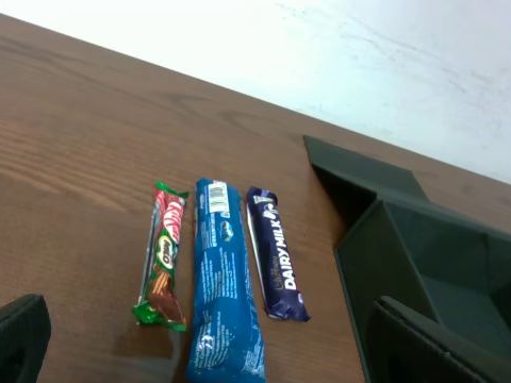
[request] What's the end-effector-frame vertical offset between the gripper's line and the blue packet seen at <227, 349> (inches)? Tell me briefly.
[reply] 4.2 inches down.
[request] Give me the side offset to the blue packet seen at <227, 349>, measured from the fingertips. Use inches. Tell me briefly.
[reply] About 0.6 inches right, I think.
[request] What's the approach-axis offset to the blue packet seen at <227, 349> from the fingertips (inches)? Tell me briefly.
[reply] That'd be 3.0 inches.
